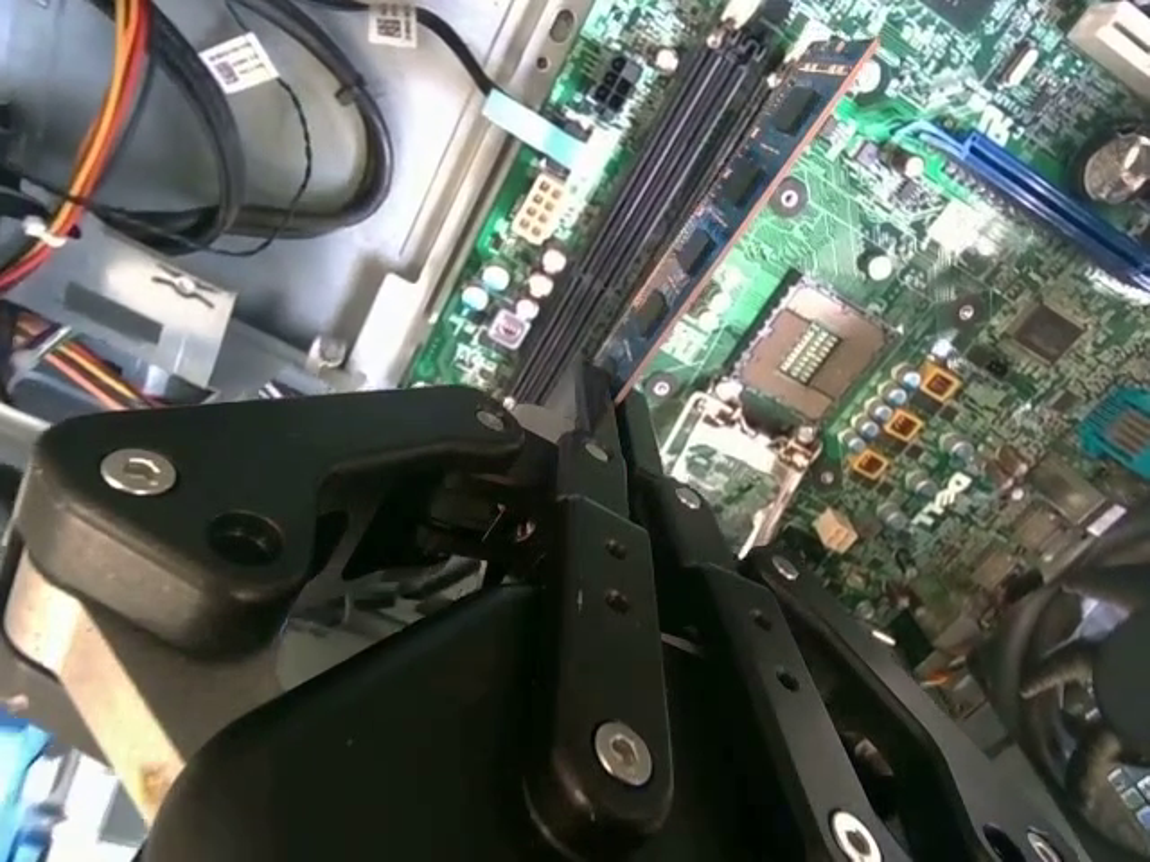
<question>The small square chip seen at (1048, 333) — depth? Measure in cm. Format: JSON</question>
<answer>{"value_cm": 24}</answer>
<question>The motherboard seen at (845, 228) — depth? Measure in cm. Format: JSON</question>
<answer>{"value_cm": 23}</answer>
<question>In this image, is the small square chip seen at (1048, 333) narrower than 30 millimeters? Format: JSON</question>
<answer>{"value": true}</answer>
